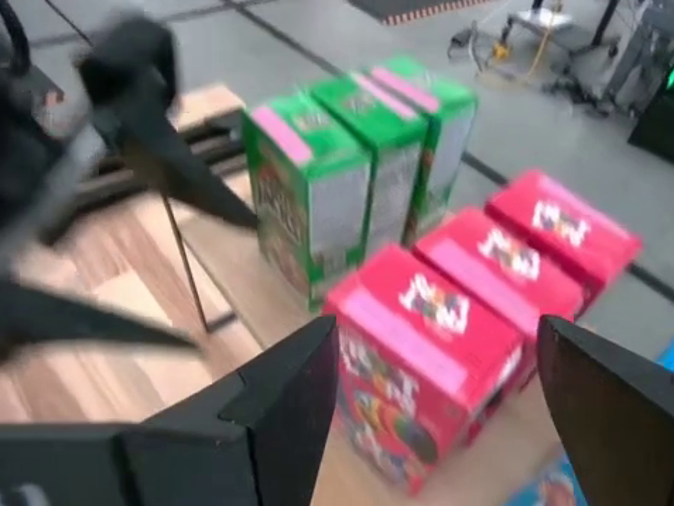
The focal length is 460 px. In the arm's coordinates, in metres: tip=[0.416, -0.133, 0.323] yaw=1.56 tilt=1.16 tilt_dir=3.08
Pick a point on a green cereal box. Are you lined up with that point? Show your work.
Green cereal box: pixel (385, 122)
Going straight down, the gripper lands at: (411, 438)
Gap right in the image ≈ -0.014 m
Gap up in the image ≈ 0.180 m
Image right, in the arm's axes = (cos(yaw), sin(yaw)) = (cos(1.56), sin(1.56)) = (0.011, 1.000)
Image up, in the arm's axes = (-sin(yaw), cos(yaw)) = (-1.000, 0.011)
Move = gap right * image right + gap up * image up = -0.014 * (0.011, 1.000) + 0.180 * (-1.000, 0.011) = (-0.180, -0.012) m
New position = tip + move = (0.416, -0.133) + (-0.180, -0.012) = (0.236, -0.145) m
Distance to move = sqrt((-0.180)^2 + (-0.012)^2) = 0.180 m
Lined up (within 0.02 m)? 0.180 >= 0.02, so no
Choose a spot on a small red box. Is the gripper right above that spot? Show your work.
Small red box: pixel (507, 276)
Going straight down, the gripper lands at: (411, 438)
Gap right in the image ≈ 0.043 m
Gap up in the image ≈ 0.071 m
Image right, in the arm's axes = (cos(yaw), sin(yaw)) = (cos(1.56), sin(1.56)) = (0.011, 1.000)
Image up, in the arm's axes = (-sin(yaw), cos(yaw)) = (-1.000, 0.011)
Move = gap right * image right + gap up * image up = 0.043 * (0.011, 1.000) + 0.071 * (-1.000, 0.011) = (-0.071, 0.044) m
New position = tip + move = (0.416, -0.133) + (-0.071, 0.044) = (0.345, -0.089) m
Distance to move = sqrt((-0.071)^2 + 0.044^2) = 0.084 m
Lined up (within 0.02 m)? 0.084 >= 0.02, so no
